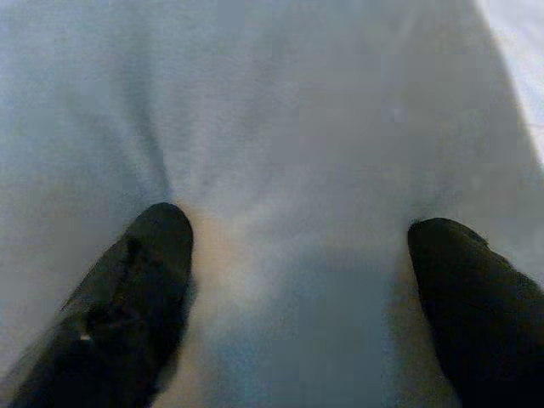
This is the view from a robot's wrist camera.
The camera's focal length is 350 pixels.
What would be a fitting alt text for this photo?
Two black gripper fingers press against a soft, pale grey-blue surface.
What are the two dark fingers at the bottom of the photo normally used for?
They are normally used for gripping and holding objects.
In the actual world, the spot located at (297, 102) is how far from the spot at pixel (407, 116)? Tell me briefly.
Around 35 millimetres, point to point.
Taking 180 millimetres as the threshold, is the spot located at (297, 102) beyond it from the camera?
no
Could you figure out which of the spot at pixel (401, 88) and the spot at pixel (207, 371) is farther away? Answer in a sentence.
It would be the spot at pixel (401, 88).
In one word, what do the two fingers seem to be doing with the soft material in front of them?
Grasping
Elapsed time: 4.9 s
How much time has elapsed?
The elapsed time is 4.9 s.
